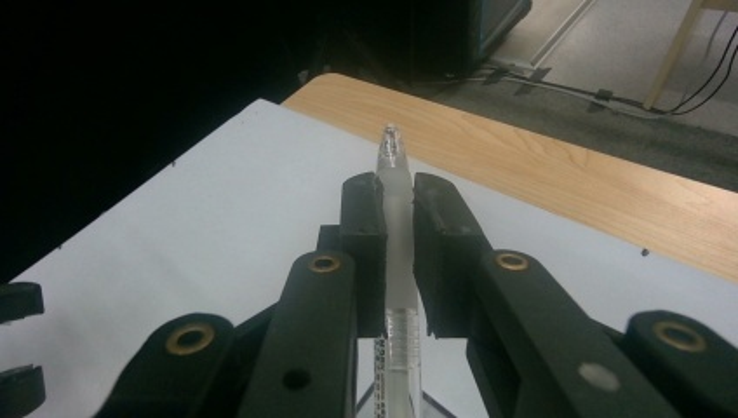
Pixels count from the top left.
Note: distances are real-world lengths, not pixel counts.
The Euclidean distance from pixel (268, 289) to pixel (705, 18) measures 2030 millimeters.
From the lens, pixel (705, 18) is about 1493 millimeters away.
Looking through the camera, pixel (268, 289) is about 276 millimeters away.
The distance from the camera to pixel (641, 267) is 242 millimeters.
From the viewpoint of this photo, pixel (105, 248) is 332 millimeters away.
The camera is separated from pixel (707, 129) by 1208 millimeters.
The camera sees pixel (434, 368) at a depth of 223 millimeters.
